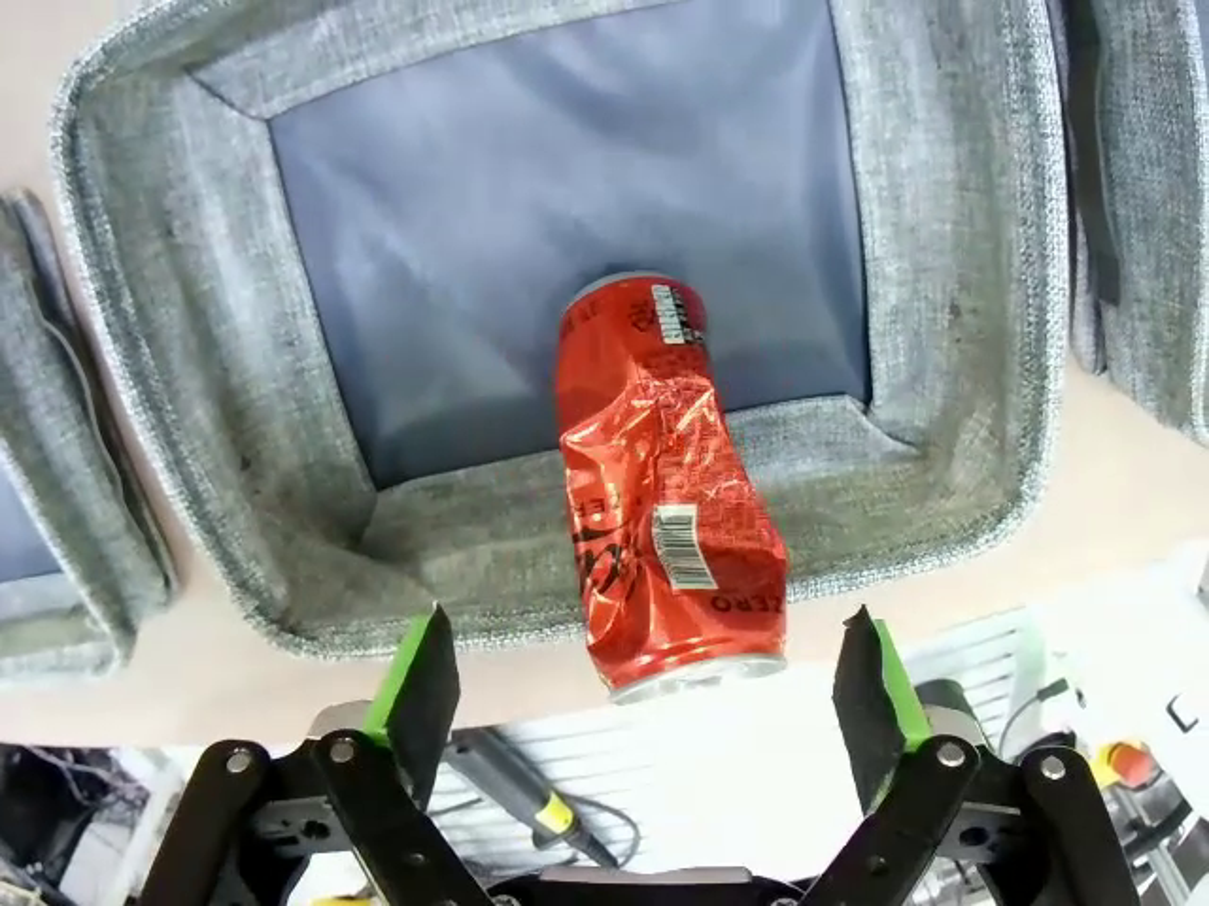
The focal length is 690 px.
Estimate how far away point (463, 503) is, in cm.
27.6
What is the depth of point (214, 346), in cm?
22.0
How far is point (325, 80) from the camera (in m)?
0.201
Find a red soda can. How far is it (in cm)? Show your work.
Position in the image: (677, 542)
Endpoints: (567, 496), (743, 469)
Span in pixels = sqrt((743 - 567)^2 + (496 - 469)^2) = 178 px
Physical span: about 5.1 cm
Depth = focal length * physical span / span in pixels = 690 * 5.1 / 178 = 19.8 cm
